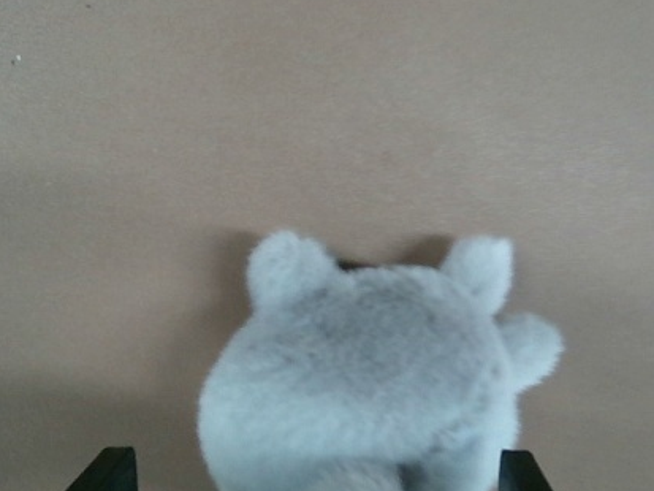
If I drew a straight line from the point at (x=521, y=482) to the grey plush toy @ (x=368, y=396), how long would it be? Around 38 mm
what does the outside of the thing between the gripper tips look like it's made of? soft, fuzzy plush fabric
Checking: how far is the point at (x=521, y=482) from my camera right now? Around 129 mm
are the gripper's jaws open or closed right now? open, spread apart
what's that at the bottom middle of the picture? it's a grey stuffed toy with little rounded nubs sticking out.
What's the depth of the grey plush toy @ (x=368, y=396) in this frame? Around 134 mm
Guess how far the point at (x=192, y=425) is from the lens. Around 197 mm
